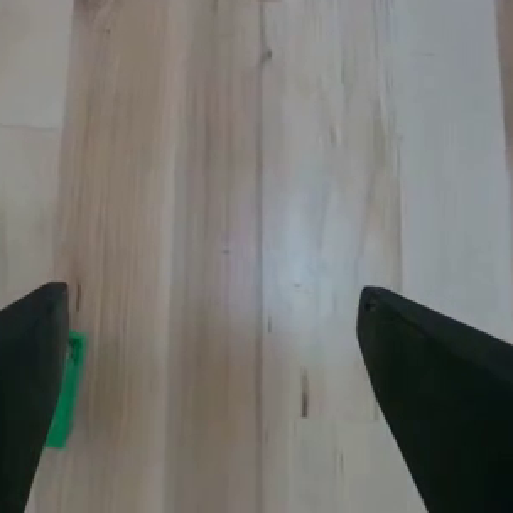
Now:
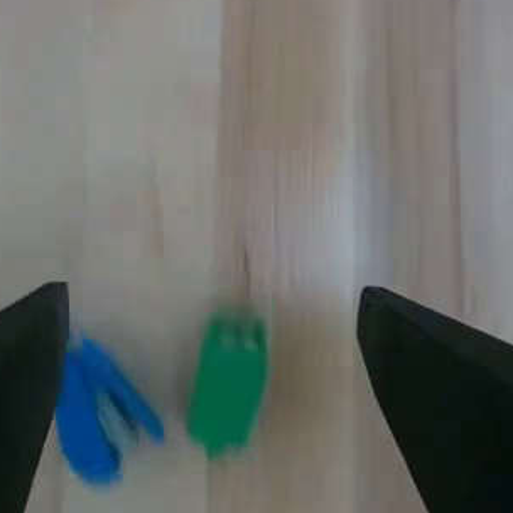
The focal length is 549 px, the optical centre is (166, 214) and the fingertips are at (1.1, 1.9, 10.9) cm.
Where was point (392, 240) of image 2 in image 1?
[203, 272]
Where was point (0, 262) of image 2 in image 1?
out of view
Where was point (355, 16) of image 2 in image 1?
[179, 80]
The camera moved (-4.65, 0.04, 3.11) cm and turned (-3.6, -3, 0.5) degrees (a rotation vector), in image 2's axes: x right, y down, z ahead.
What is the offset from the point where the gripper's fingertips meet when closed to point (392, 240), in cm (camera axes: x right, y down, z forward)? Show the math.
Same point in image 1: (203, 272)
Lens distortion: small
Without the rotation = (203, 272) rotated by (3.6, 3, -0.5) degrees = (232, 237)
Shift in x = 232 - 392 = -160 px
Pixels from centre = 232 - 166 = 66 px
Depth = (focal length · move right - pixels from centre · move ahead) / shift = (549 · (-4.65) - 66 · 3.11) / (-160) = (-2552.85 - 205.26) / (-160) = -2758.11 / (-160) = 17.2 cm
Right of the camera = (x - centre x) · depth / focal length = (392 - 166) · 17.2 / 549 = 7.1 cm
Down from the camera = (y - centre y) · depth / focal length = (240 - 214) · 17.2 / 549 = 0.8 cm
From the fingertips = (right, down, depth) - fingertips = (7.1, 0.8, 17.2) - (1.1, 1.9, 10.9) = (6.0, -1.1, 6.3) cm
If I closed now, would that point be between the fingertips? no
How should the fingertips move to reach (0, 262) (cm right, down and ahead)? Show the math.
Same point in image 1: out of view, so can't triangulate
Depth ≈ 17.4 cm
Right of the camera = (x - centre x) · depth / focal length = (0 - 166) · 17.4 / 549 = -5.3 cm
Down from the camera = (y - centre y) · depth / focal length = (262 - 214) · 17.4 / 549 = 1.5 cm
From the fingertips = (right, down, depth) - fingertips = (-5.3, 1.5, 17.4) - (1.1, 1.9, 10.9) = (-6.4, -0.4, 6.5) cm
If I closed now, would that point be between the fingertips? no
